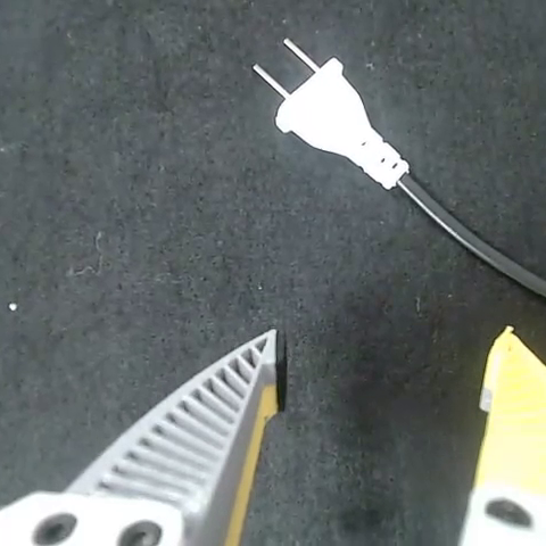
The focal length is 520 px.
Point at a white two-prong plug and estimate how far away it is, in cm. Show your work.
Pixel: (324, 110)
Endpoints: (301, 138), (360, 99)
Span in pixels = √((360 - 301)² + (138 - 99)²) = 71 px
Physical span ≈ 2.1 cm
Depth = focal length × physical span / span in pixels = 520 × 2.1 / 71 = 15.4 cm
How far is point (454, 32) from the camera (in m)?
0.15
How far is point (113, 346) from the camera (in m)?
0.16
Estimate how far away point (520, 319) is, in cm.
14.4
